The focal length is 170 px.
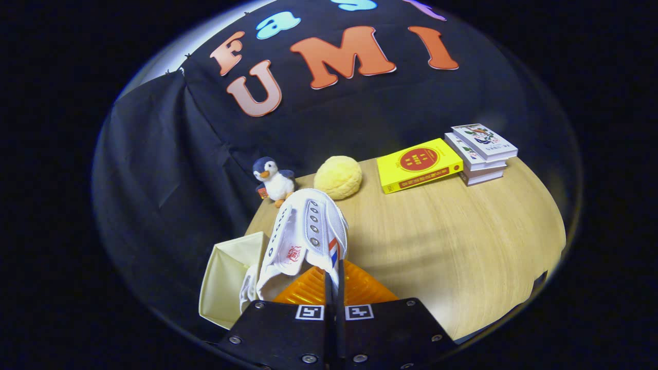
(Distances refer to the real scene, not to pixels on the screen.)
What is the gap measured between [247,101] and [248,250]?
30.92 inches

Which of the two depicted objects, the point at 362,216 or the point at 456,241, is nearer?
the point at 456,241

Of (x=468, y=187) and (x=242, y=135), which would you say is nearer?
(x=468, y=187)

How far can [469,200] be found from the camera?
35.4 centimetres

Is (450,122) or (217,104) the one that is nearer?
(450,122)

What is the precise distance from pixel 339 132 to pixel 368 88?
26.4 centimetres

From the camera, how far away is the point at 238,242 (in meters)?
0.305

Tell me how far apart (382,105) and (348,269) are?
669 millimetres

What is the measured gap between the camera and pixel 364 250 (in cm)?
38.0

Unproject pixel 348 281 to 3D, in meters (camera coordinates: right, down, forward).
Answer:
(0.011, 0.075, 0.107)

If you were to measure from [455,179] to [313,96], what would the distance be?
2.111 feet

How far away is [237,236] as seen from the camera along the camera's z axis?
3.165 ft

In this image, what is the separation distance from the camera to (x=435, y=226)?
350mm

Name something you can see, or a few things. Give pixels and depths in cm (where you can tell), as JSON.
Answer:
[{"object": "cream storage box", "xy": [226, 280]}, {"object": "white sneaker", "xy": [308, 238], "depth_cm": 13.7}, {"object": "yellow book", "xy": [419, 164], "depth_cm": 46.8}, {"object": "yellow plush ball", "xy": [337, 178], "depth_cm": 51.8}, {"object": "wooden table", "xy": [452, 246], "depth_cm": 29.0}, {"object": "plush penguin", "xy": [275, 180], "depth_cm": 64.6}]

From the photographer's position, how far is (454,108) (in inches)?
18.91

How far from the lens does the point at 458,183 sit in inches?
16.15

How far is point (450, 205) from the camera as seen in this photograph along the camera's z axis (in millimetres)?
372

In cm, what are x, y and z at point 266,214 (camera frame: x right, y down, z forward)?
(-28.1, 10.8, 65.4)
